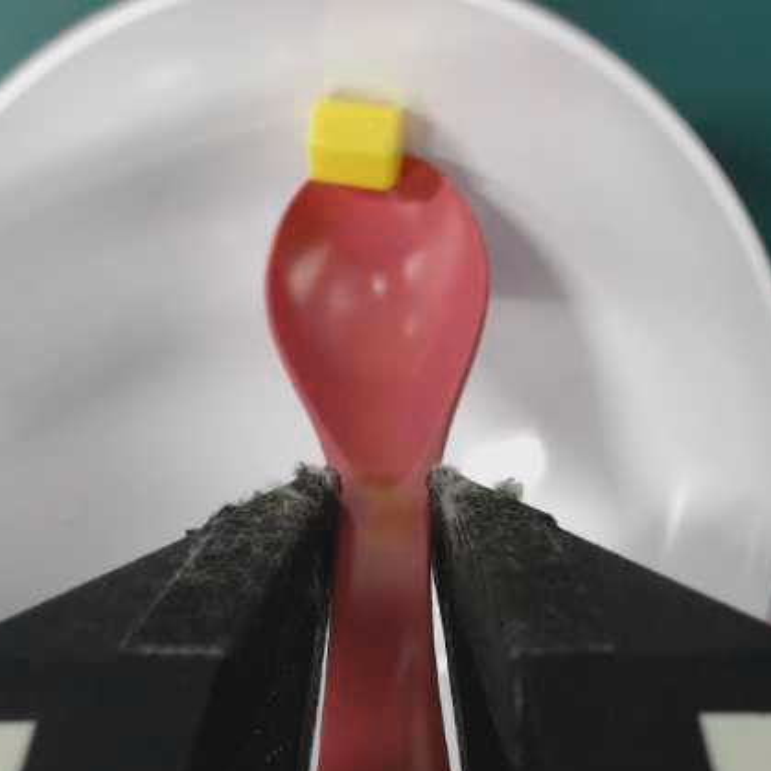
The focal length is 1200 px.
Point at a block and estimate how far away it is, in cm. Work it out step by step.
Position in the image: (357, 137)
Edges: (310, 138), (402, 149)
Apparent size = √((402 − 310)² + (149 − 138)²) = 93 px
Physical size ≈ 1.5 cm
Depth = focal length × physical size ÷ apparent size = 1200 × 1.5 ÷ 93 = 19.4 cm
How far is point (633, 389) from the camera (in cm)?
21.5
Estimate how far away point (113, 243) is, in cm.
22.0
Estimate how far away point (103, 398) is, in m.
0.230
